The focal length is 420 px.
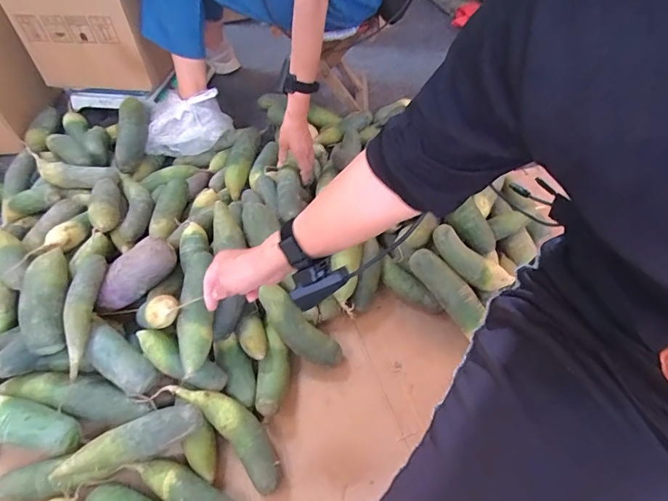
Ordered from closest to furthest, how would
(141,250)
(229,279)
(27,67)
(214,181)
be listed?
(229,279) < (141,250) < (214,181) < (27,67)

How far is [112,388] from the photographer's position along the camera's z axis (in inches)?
27.28

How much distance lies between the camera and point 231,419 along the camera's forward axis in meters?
0.670

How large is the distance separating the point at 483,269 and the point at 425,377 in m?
0.232

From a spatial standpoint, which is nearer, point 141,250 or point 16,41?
point 141,250

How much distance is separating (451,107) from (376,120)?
0.972 meters

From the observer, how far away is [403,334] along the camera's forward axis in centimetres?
83.9

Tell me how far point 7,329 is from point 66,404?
0.834 feet

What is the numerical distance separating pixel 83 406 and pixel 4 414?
0.105 meters

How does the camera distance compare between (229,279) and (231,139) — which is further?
(231,139)

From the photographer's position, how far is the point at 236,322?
0.754 metres

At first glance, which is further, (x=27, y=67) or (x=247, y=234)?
(x=27, y=67)

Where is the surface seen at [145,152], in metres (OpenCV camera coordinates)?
(-0.496, -0.257, 1.107)

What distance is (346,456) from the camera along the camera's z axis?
692 millimetres

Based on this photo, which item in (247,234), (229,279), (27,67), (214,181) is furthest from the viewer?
(27,67)

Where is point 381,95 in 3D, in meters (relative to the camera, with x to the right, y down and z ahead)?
(0.163, -0.532, 1.443)

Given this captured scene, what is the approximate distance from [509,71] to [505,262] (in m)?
0.759

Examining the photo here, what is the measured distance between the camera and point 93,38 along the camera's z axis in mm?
1099

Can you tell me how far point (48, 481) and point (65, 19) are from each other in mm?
1061

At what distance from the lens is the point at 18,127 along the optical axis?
1.346 m

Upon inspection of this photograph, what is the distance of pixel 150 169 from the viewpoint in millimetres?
1083

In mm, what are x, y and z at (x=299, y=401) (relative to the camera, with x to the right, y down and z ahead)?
(-61, 267, 746)

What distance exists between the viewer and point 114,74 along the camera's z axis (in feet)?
4.276
